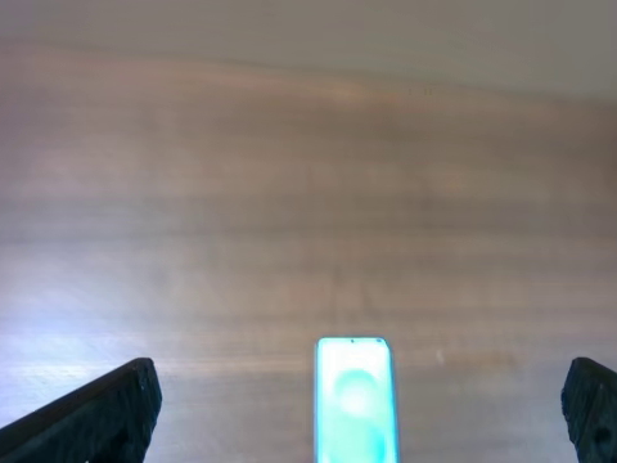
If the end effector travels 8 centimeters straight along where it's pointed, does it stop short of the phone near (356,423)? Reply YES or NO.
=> YES
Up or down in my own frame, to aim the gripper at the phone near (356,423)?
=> down
